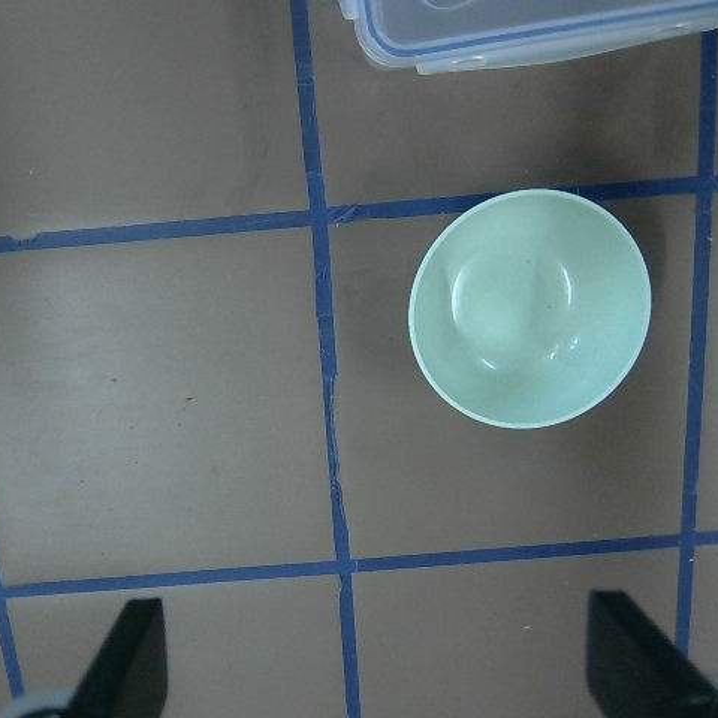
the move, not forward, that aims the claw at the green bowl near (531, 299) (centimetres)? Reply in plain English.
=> To aim the arm at the green bowl near (531, 299), jog it 12.1 cm right and 6.4 cm up.
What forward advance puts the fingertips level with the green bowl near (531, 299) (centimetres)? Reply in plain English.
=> Along the tool axis, the green bowl near (531, 299) sits beyond the tool tip by 28.9 cm.
